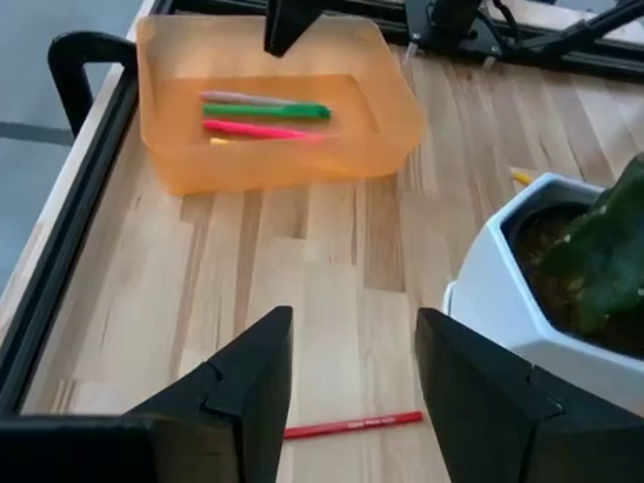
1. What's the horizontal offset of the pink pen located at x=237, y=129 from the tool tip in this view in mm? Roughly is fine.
98 millimetres left or so.
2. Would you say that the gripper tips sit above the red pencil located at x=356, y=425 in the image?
Yes.
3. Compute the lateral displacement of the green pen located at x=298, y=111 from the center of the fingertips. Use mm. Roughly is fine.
Close to 37 millimetres left.
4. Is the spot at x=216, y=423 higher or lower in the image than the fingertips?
In the image, the spot at x=216, y=423 appears lower than the fingertips.
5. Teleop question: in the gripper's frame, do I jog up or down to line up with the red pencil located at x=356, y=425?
You'd move down.
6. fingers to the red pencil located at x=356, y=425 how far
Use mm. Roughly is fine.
Something like 237 millimetres.
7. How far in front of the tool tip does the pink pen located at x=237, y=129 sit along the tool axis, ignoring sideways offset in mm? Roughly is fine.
Approx. 377 millimetres.
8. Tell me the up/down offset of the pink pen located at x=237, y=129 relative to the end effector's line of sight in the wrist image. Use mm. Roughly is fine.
Approximately 18 millimetres up.
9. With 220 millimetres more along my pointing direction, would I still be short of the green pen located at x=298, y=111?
yes
